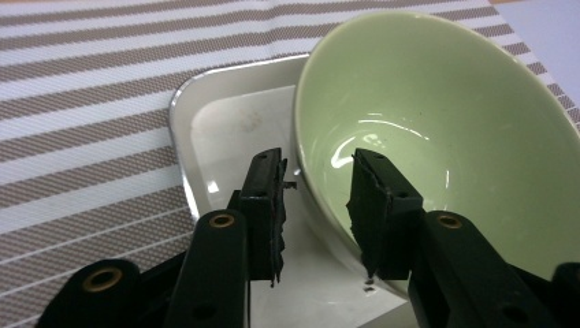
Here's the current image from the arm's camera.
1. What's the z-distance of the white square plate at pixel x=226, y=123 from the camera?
about 164 millimeters
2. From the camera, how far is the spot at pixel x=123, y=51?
about 172 millimeters
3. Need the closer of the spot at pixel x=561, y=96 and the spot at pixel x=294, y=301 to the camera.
the spot at pixel x=294, y=301
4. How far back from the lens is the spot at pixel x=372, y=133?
about 162 millimeters
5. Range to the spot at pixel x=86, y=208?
about 135 millimeters
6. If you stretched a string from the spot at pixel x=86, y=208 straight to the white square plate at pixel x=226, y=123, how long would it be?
about 77 millimeters
